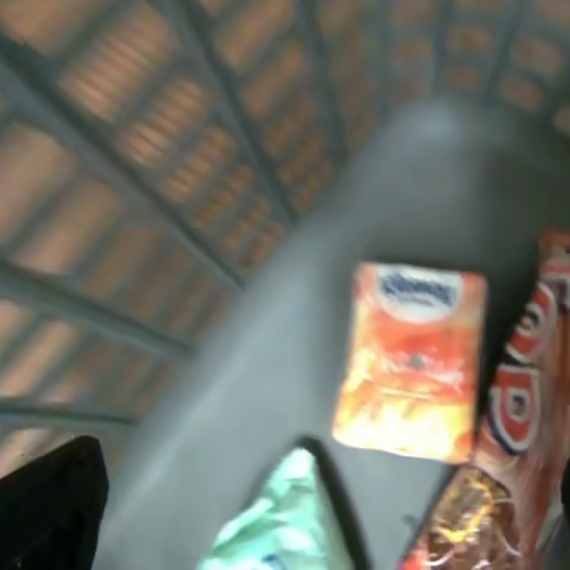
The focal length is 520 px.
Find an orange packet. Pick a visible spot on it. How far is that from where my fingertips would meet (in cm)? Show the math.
Where the fingertips would meet: at (325, 468), depth ≈ 9.5 cm
Orange packet: at (410, 363), depth ≈ 20.2 cm
Forward = object depth - fingertip depth = 20.2 - 9.5 = 10.7 cm
Right of the fingertips ≈ 3.2 cm
Down from the fingertips ≈ -0.3 cm
Straight-line distance = sqrt(forward^2 + right^2 + down^2) = sqrt(10.7^2 + 3.2^2 + (-0.3)^2) = 11.2 cm
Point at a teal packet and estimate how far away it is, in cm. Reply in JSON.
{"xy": [281, 515], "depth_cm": 18.7}
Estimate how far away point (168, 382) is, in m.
0.214
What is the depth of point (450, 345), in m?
0.201
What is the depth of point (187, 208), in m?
0.157
